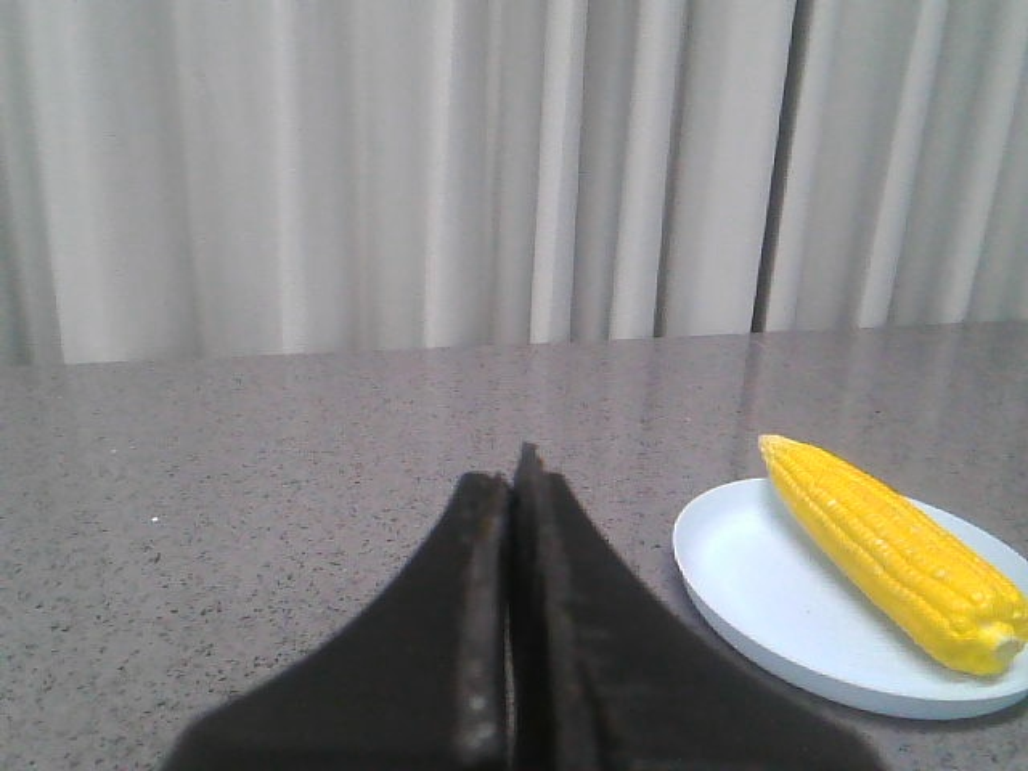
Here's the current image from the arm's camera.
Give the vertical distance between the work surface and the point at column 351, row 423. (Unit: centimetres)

0.0

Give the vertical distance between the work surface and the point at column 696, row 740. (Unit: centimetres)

20.3

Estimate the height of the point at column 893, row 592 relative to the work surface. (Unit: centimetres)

3.0

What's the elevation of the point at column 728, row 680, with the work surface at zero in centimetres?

20.0

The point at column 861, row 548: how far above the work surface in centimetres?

3.7

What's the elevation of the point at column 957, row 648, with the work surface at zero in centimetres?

2.3

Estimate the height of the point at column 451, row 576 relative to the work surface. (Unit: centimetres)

19.7

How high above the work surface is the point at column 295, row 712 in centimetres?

20.3

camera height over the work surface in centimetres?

24.9

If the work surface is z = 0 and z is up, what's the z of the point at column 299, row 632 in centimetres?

0.0

